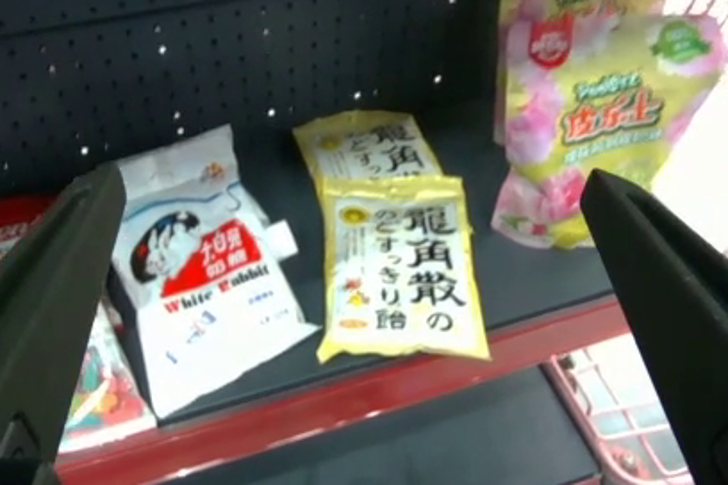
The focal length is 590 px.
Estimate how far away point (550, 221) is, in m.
0.514
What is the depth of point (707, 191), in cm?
56.8
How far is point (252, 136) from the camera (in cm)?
63.1
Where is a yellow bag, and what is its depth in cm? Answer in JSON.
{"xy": [404, 300], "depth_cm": 47.1}
